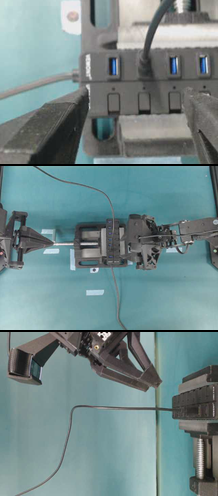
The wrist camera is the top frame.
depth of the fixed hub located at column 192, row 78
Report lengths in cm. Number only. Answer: 23.6
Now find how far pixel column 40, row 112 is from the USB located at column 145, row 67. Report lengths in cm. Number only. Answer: 12.0
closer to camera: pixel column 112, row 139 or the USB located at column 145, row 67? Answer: USB located at column 145, row 67
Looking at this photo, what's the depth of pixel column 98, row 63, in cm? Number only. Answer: 24.0
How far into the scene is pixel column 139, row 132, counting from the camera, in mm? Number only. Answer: 232
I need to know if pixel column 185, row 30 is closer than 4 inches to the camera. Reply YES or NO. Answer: NO.
